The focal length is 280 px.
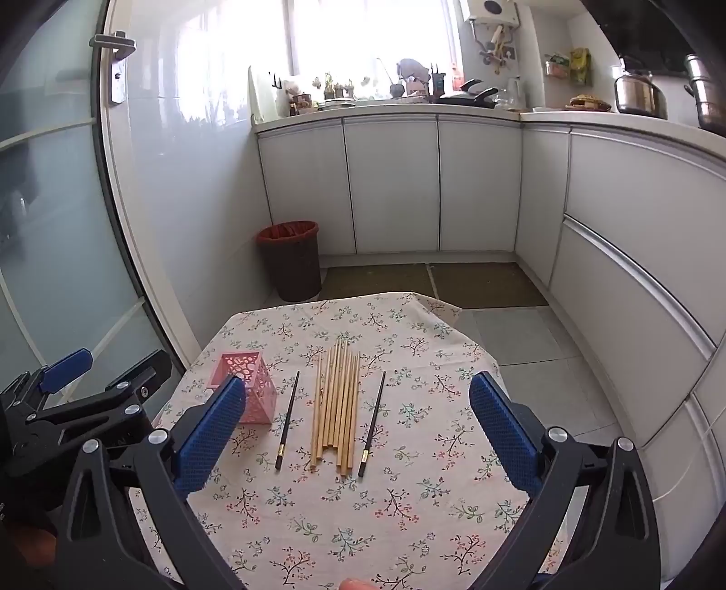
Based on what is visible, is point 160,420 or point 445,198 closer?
point 160,420

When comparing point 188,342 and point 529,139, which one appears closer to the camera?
point 188,342

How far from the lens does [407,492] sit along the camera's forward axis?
0.971 feet

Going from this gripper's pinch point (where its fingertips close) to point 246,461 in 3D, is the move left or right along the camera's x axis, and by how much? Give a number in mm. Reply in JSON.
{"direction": "left", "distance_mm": 167}

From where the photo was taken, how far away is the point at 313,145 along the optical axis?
3.534 ft

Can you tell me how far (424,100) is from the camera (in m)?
1.23

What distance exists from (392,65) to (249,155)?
1.14 meters

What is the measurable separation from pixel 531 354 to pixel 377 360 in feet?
2.02

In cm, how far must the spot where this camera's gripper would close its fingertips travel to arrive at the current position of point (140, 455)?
9.9

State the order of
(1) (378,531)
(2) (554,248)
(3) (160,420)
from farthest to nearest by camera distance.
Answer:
1. (2) (554,248)
2. (3) (160,420)
3. (1) (378,531)

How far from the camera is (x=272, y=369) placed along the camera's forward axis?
51.6 centimetres

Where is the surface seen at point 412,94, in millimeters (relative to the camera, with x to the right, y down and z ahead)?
(319, -1211, 1286)

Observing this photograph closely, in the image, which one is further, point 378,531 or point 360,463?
point 360,463

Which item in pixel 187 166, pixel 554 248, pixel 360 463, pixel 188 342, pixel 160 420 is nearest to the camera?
pixel 360 463

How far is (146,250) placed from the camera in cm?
42.5

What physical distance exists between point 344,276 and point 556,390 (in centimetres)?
103.1

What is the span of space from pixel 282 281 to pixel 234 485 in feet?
3.06

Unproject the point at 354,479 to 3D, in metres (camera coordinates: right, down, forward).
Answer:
(-0.005, 0.237, 0.322)

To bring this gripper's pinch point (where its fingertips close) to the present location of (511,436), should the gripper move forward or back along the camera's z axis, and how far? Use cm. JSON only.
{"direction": "back", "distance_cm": 5.6}

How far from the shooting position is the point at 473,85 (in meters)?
1.04

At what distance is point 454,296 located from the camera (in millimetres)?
1126

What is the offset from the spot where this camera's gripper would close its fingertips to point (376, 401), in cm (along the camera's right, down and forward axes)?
(2.9, 12.4, 30.1)

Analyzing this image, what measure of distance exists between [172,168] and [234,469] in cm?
75.4

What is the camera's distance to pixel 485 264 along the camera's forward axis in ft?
4.33

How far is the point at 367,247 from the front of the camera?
4.377 feet

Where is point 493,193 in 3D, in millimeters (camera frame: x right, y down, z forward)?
(624, -495, 1109)

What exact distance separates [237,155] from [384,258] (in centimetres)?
83.2
